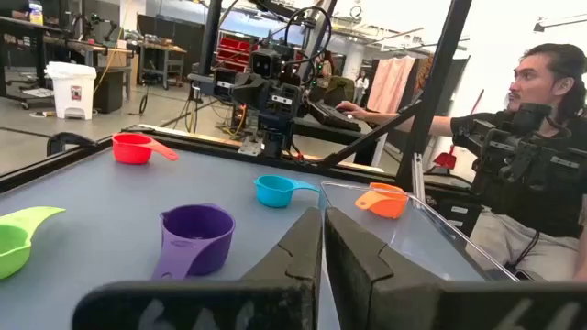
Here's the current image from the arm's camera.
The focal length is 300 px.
- which way to nudge the arm for the handle near (27, 218), left or right
- left
- What's the approach-axis offset to the handle near (27, 218) from the fingertips in mm?
- 191 millimeters
